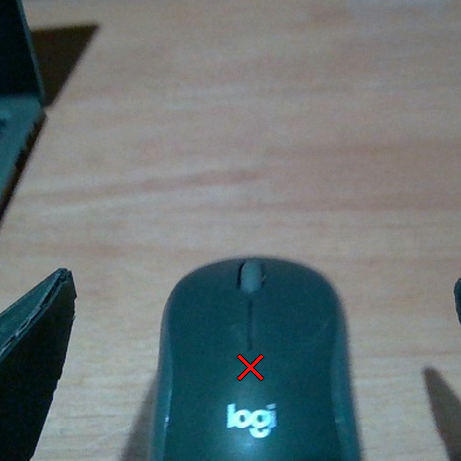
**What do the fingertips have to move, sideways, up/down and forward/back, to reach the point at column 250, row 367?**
0.2 centimetres left; 2.1 centimetres down; 0.4 centimetres back

